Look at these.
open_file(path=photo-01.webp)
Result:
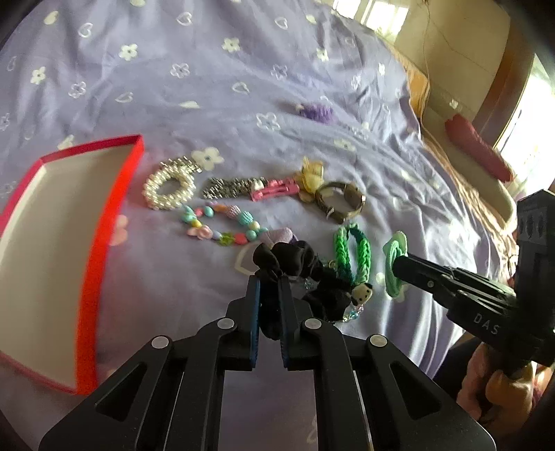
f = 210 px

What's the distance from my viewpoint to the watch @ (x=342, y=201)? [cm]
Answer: 26.1 cm
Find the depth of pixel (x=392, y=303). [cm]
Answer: 17.1 cm
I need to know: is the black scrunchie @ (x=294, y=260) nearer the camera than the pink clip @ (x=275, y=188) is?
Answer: yep
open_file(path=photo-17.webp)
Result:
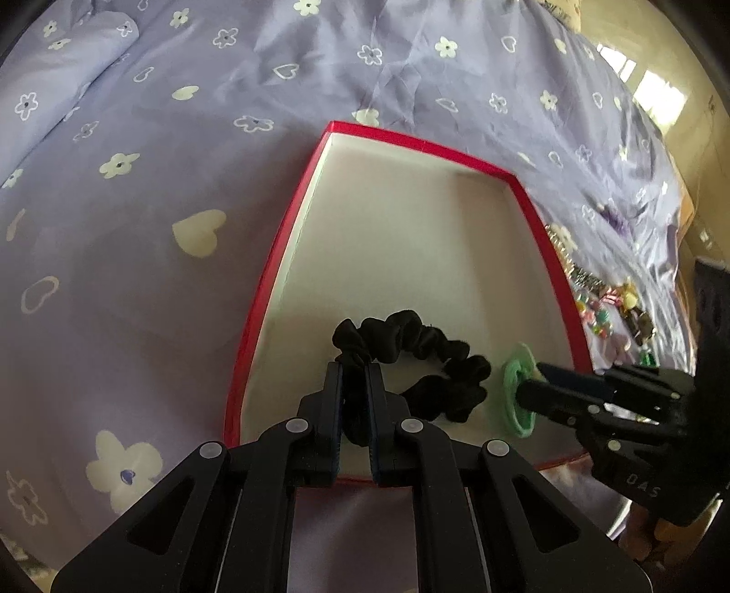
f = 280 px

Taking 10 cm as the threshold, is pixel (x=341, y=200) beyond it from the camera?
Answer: yep
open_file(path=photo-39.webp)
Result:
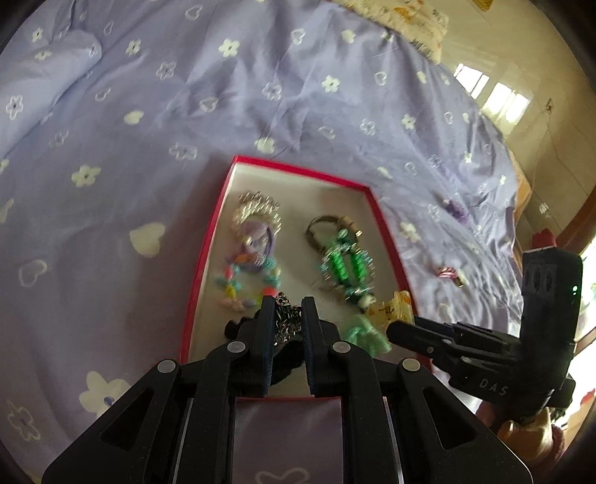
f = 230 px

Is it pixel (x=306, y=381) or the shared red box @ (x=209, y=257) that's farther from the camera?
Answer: the shared red box @ (x=209, y=257)
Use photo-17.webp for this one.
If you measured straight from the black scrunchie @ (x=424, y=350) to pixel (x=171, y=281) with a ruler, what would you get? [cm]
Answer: 14.6 cm
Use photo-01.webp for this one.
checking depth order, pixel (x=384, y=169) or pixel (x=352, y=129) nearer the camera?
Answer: pixel (x=384, y=169)
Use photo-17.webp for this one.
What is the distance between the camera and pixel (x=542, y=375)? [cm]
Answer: 13.5 cm
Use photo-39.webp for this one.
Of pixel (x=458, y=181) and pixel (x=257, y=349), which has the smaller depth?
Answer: pixel (x=257, y=349)
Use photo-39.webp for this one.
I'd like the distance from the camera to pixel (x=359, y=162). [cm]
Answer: 40.9 cm
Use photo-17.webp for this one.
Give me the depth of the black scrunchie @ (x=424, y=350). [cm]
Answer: 13.9 cm
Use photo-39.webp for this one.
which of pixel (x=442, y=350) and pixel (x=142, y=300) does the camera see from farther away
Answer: pixel (x=142, y=300)
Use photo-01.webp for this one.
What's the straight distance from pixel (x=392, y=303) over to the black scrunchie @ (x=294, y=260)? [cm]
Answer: 12.6 cm
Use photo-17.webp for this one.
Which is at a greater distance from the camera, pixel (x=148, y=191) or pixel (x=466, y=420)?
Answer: pixel (x=148, y=191)
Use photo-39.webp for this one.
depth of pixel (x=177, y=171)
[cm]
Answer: 25.6 cm
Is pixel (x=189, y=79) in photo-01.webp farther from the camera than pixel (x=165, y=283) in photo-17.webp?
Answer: yep
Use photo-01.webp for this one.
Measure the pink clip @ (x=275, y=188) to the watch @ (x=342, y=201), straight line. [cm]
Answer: 9.2 cm
